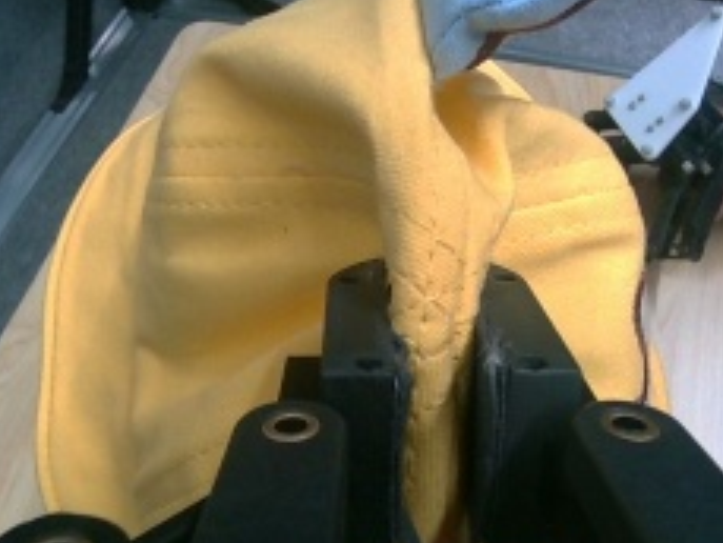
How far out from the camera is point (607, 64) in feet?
4.911

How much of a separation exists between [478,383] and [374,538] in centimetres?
2.3

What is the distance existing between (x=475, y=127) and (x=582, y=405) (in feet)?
0.186

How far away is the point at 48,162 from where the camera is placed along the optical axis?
4.754ft

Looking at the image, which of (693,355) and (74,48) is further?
(74,48)

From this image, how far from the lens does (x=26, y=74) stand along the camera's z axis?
1.597 metres

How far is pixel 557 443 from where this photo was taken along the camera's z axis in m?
0.079

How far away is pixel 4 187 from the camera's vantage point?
4.656 feet

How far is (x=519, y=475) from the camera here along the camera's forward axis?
0.266 ft

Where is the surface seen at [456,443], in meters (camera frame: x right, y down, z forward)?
(0.013, 0.023, 0.090)

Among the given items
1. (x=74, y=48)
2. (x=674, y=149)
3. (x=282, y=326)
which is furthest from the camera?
(x=74, y=48)

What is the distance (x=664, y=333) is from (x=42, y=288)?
0.472 m

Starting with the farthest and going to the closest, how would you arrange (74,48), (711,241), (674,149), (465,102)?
(74,48) > (711,241) > (674,149) > (465,102)

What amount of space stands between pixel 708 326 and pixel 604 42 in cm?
121.3

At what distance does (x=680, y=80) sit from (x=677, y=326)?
17.2cm

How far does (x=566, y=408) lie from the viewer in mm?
80

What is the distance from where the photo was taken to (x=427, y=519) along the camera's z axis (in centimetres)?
9.0

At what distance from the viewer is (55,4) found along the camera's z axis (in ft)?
5.649

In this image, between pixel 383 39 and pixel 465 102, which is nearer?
pixel 383 39

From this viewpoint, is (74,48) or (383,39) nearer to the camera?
(383,39)

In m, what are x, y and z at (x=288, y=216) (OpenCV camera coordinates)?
(-0.014, -0.011, 0.134)

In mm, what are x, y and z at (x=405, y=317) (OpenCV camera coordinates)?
(6, 6, 90)
